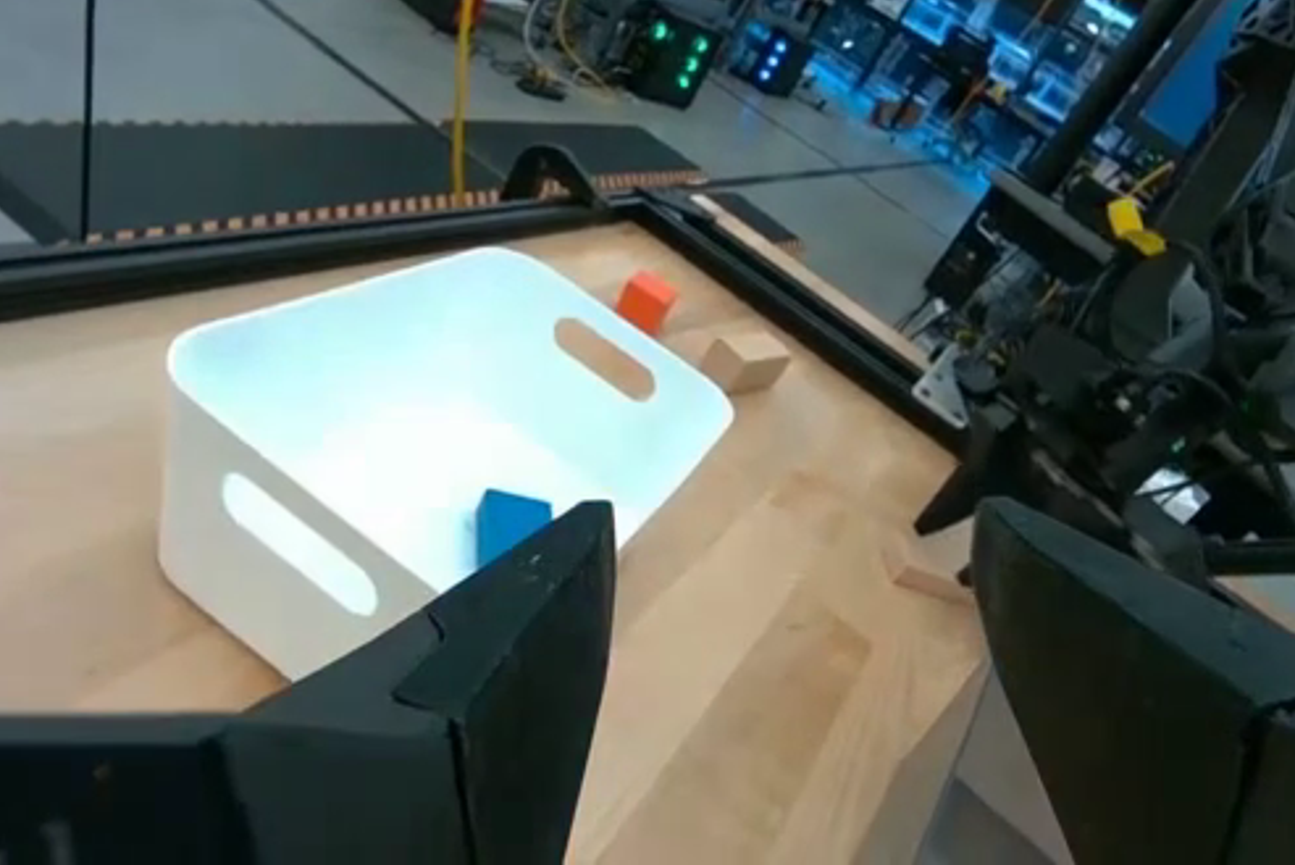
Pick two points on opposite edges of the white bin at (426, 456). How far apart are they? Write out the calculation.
Actual span ≈ 20.8 cm
Opposite edges: (161, 538), (647, 337)
Span in pixels = √((647 - 161)² + (538 - 337)²) = 526 px
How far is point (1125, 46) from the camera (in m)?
1.026
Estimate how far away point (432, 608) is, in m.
0.075
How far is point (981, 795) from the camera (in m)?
0.371
